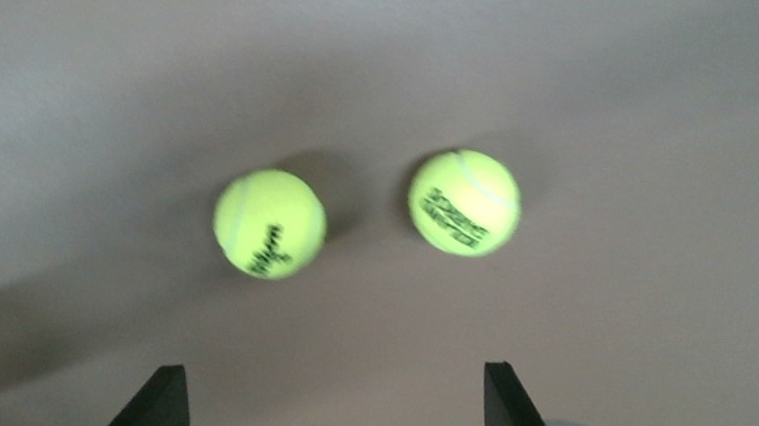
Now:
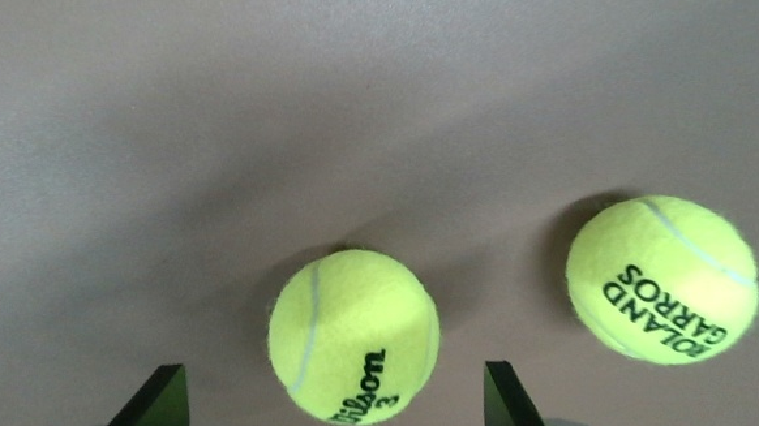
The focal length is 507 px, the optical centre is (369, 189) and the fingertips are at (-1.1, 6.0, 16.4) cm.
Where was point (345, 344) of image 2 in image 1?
[259, 220]
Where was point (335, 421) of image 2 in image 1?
[253, 272]
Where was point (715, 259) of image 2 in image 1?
[482, 185]
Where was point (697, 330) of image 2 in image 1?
[470, 228]
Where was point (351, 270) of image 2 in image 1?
[267, 180]
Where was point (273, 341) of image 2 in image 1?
[217, 220]
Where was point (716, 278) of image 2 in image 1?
[480, 195]
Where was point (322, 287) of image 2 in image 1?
[248, 188]
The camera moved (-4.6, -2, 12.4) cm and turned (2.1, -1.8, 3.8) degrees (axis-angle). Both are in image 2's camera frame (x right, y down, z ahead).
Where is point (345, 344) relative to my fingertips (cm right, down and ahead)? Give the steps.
Same point in image 1: (259, 220)
Lens distortion: small
Corrected for the turn = (259, 220) rotated by (-2.1, 1.8, -3.8) degrees = (278, 245)
Disparity in y = 245 - 344 = -99 px
Pixels from centre = 245 - 189 = 56 px
Depth = (focal length × move down - pixels from centre × move ahead) / disparity = (507 × (-2) - 56 × 12.4) / (-99) = (-1014 - 694.4) / (-99) = -1708.4 / (-99) = 17.3 cm
Right of the camera = (x - centre x) × depth / focal length = (345 - 369) × 17.3 / 507 = -0.8 cm
Down from the camera = (y - centre y) × depth / focal length = (344 - 189) × 17.3 / 507 = 5.3 cm
From the fingertips = (right, down, depth) - fingertips = (-0.8, 5.3, 17.3) - (-1.1, 6.0, 16.4) = (0.3, -0.7, 0.9) cm
Between the fingers? maybe
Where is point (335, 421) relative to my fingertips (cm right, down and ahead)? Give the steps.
Same point in image 1: (253, 272)
Lens distortion: small
Corrected for the turn = (253, 272) rotated by (-2.1, 1.8, -3.8) degrees = (275, 298)
Disparity in y = 298 - 421 = -123 px
Pixels from centre = 298 - 189 = 109 px
Depth = (focal length × move down - pixels from centre × move ahead) / disparity = (507 × (-2) - 109 × 12.4) / (-123) = (-1014 - 1351.6) / (-123) = -2365.6 / (-123) = 19.2 cm
Right of the camera = (x - centre x) × depth / focal length = (335 - 369) × 19.2 / 507 = -1.3 cm
Down from the camera = (y - centre y) × depth / focal length = (421 - 189) × 19.2 / 507 = 8.8 cm
From the fingertips = (right, down, depth) - fingertips = (-1.3, 8.8, 19.2) - (-1.1, 6.0, 16.4) = (-0.2, 2.8, 2.8) cm
Between the fingers? no
